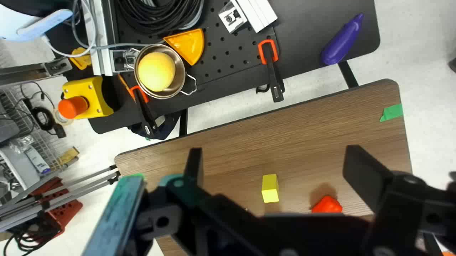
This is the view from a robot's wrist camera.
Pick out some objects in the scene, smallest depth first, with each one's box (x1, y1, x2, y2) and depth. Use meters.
- purple toy eggplant: [321, 13, 364, 65], 0.425 m
- black orange clamp: [256, 39, 285, 102], 0.444 m
- black cable coil: [116, 0, 202, 35], 0.445 m
- yellow ball: [138, 52, 176, 92], 0.449 m
- yellow block: [164, 28, 204, 65], 0.459 m
- metal pot: [126, 44, 197, 99], 0.484 m
- green tape piece: [380, 104, 403, 122], 0.491 m
- yellow block: [62, 76, 114, 119], 0.499 m
- yellow block: [69, 47, 92, 70], 0.504 m
- black orange clamp: [129, 86, 159, 139], 0.519 m
- yellow block: [262, 174, 279, 203], 0.548 m
- black cable coil: [3, 217, 60, 256], 1.572 m
- yellow block: [59, 146, 79, 165], 1.573 m
- red plastic crate: [31, 177, 83, 237], 1.599 m

